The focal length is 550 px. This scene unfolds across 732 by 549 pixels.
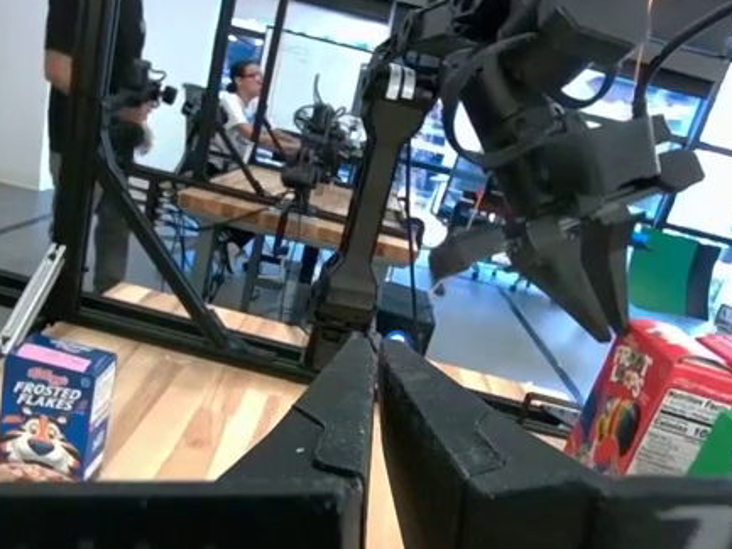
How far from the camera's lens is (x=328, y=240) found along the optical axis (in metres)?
1.659

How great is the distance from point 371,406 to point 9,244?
10.993 feet

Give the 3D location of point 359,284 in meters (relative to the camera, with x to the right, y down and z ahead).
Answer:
(-0.010, 0.013, 0.702)

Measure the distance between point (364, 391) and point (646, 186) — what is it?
1.138 feet

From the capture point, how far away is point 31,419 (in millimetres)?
417

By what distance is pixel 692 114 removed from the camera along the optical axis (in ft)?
13.601

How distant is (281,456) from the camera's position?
6.2 centimetres

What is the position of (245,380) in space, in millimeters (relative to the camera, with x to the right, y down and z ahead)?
(-156, 137, 704)

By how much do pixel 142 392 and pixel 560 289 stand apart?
1.549 feet

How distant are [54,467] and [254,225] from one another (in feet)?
4.343

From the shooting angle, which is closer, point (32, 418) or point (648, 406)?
point (648, 406)

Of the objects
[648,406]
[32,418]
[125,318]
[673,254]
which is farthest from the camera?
[673,254]

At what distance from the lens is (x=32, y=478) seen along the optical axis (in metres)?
0.430

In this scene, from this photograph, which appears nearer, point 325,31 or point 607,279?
point 607,279

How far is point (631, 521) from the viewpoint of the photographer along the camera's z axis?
3.7 cm

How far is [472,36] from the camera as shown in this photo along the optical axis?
39.5cm

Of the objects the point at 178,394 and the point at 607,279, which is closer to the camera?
the point at 607,279

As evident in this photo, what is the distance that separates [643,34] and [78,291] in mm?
683

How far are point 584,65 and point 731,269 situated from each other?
15.872ft

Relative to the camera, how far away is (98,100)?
0.634 metres

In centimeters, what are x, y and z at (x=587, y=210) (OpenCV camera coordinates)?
(13.9, -4.0, 35.5)

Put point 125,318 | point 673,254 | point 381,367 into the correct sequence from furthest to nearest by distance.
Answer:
1. point 673,254
2. point 125,318
3. point 381,367

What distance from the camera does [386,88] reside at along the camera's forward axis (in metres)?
0.617
